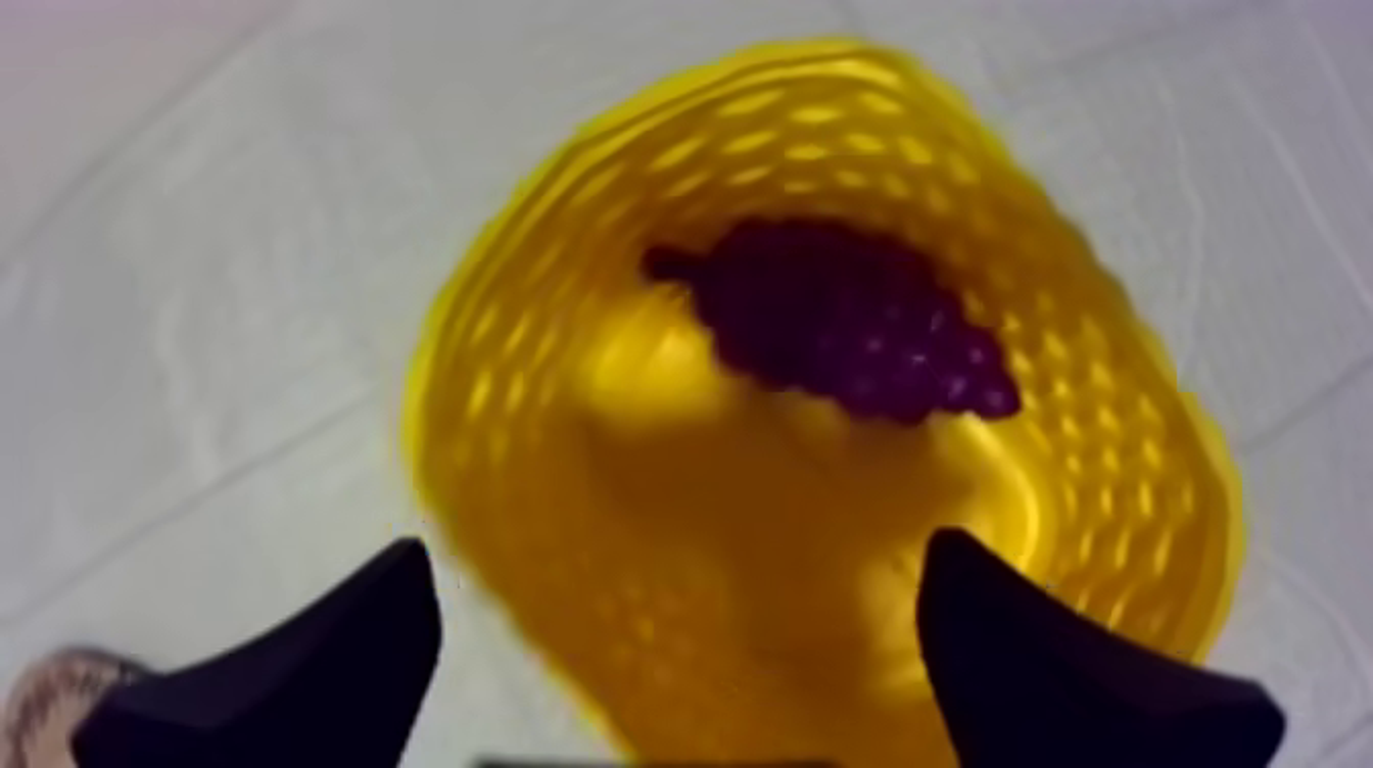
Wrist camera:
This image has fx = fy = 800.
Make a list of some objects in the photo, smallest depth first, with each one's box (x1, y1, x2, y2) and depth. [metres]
purple grape bunch: [644, 219, 1022, 425], 0.267 m
yellow plastic basket: [407, 41, 1242, 766], 0.289 m

